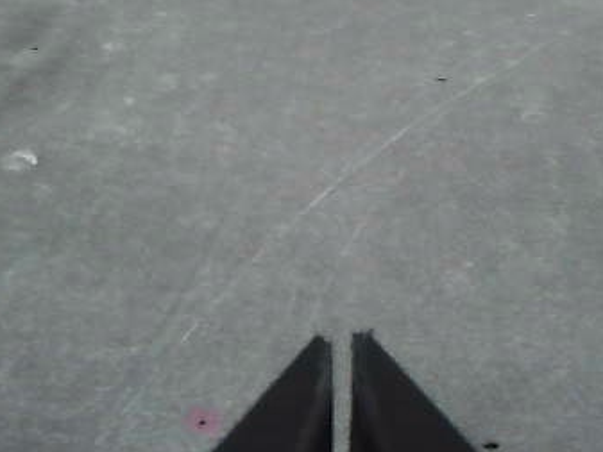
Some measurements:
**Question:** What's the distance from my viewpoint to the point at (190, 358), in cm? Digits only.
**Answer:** 27.5

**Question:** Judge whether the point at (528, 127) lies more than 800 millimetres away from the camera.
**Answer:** no

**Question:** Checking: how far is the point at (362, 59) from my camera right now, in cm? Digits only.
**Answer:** 45.2

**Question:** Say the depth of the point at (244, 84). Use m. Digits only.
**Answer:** 0.422

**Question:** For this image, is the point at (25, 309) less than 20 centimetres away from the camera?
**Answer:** no

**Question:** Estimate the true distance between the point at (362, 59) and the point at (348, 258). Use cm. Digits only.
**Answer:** 17.3

